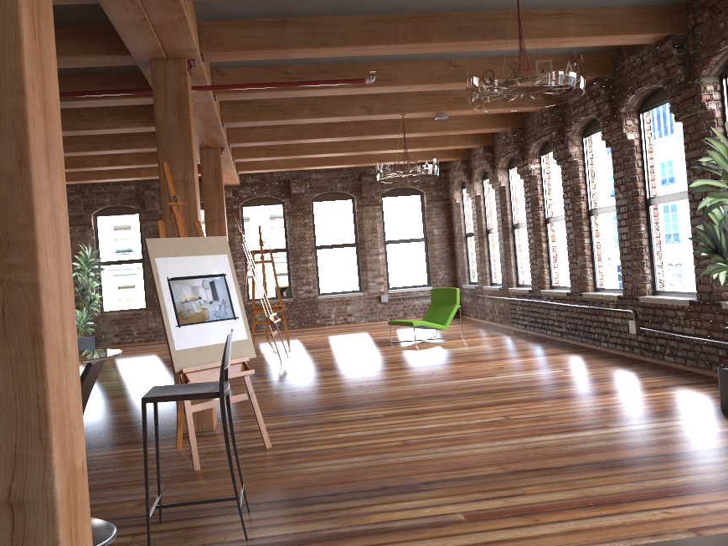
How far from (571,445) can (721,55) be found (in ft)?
12.3

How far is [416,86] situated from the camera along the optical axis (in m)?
7.91

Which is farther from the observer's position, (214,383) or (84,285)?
(84,285)

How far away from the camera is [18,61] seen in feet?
5.71

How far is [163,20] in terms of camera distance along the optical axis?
5165mm

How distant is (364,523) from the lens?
12.0 ft

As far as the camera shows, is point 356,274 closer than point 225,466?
No

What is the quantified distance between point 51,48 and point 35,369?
0.87 metres

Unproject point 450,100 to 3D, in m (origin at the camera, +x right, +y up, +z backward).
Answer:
(1.10, 2.19, -9.38)

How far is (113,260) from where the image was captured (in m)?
15.1

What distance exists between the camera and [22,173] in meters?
1.74

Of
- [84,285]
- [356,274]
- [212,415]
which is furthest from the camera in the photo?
[356,274]

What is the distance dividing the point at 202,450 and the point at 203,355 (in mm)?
789

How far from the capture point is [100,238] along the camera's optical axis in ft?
49.5

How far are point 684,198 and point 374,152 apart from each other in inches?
238

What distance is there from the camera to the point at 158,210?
15.0 metres

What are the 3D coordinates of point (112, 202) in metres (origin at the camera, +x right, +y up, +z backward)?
(-5.06, 1.43, -14.91)

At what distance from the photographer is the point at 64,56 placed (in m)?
5.97

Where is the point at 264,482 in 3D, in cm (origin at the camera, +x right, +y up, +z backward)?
(-60, -127, -451)

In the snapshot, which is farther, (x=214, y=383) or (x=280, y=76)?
(x=280, y=76)

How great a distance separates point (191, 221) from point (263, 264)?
7.47 meters

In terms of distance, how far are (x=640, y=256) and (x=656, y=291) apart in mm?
404

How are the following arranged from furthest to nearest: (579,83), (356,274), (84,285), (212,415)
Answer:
(356,274)
(84,285)
(212,415)
(579,83)
